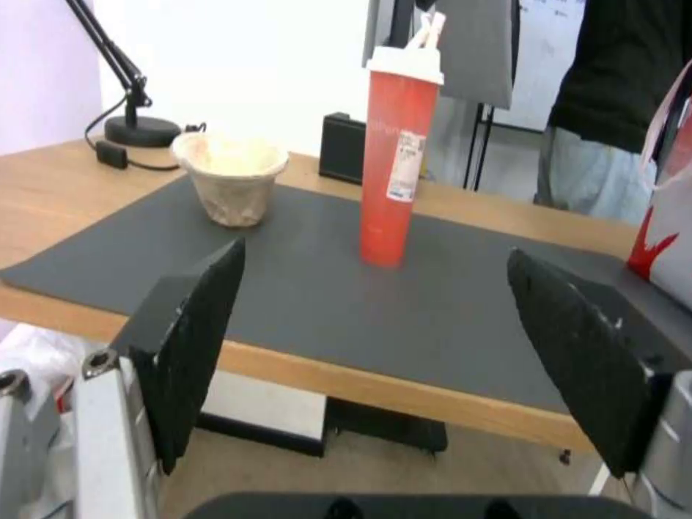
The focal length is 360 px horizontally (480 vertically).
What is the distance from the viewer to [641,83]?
105.1cm

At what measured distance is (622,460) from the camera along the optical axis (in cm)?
8.4

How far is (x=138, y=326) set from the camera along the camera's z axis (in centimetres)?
8.6

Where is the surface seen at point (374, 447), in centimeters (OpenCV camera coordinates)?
(10.9, 52.6, 132.0)

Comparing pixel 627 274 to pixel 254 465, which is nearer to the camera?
pixel 627 274

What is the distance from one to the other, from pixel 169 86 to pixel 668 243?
1.059m

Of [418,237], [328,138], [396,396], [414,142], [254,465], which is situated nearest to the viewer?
[396,396]

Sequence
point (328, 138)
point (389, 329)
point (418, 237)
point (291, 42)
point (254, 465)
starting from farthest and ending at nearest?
point (254, 465), point (291, 42), point (328, 138), point (418, 237), point (389, 329)

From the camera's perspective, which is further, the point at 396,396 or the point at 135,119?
the point at 135,119

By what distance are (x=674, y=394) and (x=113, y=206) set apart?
1.781 ft

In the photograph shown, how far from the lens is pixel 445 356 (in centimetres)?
31.9

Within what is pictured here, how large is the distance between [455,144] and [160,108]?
263.1 cm

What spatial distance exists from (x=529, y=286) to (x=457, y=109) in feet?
10.424

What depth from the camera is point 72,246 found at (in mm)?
361

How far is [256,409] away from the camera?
1.235 metres

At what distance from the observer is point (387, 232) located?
426 millimetres

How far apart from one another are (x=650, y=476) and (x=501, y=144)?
10.795ft

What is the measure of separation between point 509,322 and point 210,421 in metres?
1.147

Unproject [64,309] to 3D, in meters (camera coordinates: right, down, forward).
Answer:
(-0.240, 0.032, 0.300)

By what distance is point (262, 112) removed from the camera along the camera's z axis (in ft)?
2.989

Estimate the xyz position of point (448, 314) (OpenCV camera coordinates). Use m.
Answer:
(0.109, 0.044, 0.378)

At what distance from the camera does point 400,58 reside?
14.41 inches

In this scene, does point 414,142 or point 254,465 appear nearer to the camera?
point 414,142
